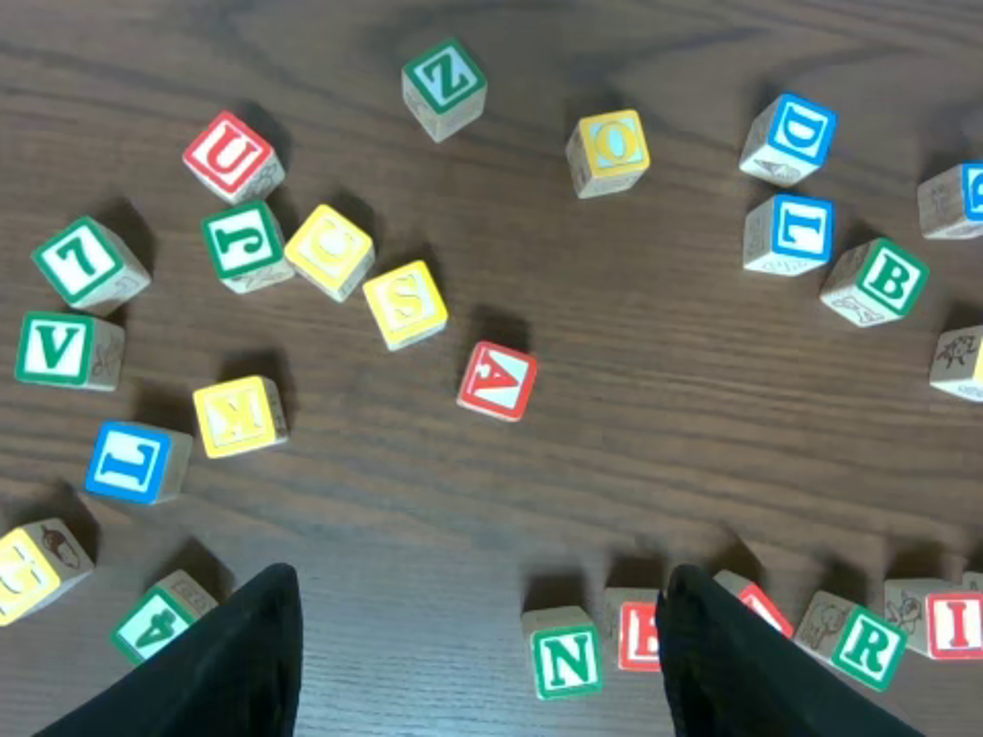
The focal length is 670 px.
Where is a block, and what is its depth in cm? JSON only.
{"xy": [27, 570], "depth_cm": 27.3}
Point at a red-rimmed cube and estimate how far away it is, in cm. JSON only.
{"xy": [496, 389], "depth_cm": 29.8}
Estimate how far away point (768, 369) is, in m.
0.341
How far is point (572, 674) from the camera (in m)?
0.288
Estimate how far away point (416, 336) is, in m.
0.307
